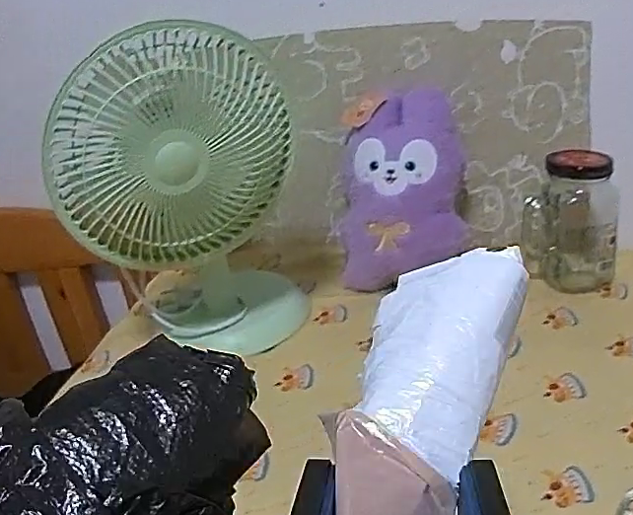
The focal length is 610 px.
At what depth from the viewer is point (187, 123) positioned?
0.470 m

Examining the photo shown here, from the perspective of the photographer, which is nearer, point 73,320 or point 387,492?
point 387,492

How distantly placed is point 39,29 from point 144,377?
0.782 metres

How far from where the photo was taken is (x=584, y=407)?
43.2 centimetres

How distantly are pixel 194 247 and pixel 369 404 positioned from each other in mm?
421

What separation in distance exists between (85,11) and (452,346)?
763 mm

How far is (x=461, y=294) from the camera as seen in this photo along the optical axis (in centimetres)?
13.7

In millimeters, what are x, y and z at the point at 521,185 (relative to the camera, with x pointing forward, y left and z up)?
(692, -241, 89)

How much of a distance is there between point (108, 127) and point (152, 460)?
0.393 meters

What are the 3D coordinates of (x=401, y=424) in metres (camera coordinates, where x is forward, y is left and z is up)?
(0.117, -0.017, -0.033)

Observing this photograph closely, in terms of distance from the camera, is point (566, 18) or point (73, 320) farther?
point (73, 320)

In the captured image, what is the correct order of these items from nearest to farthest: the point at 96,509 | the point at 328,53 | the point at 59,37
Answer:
the point at 96,509, the point at 328,53, the point at 59,37

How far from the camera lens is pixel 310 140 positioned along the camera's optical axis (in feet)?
2.393

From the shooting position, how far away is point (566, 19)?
1.970ft

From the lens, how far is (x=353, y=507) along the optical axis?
109mm

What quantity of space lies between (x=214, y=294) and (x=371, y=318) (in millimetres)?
166

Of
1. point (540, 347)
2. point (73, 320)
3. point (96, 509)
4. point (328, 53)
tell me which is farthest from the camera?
point (73, 320)

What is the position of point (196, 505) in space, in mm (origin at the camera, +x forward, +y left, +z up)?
(119, 26, -51)

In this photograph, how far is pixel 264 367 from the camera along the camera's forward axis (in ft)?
1.849

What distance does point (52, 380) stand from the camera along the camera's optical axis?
96.3 centimetres

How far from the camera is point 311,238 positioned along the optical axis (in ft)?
2.564

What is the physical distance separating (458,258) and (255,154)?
379 millimetres

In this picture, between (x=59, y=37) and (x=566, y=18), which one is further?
(x=59, y=37)
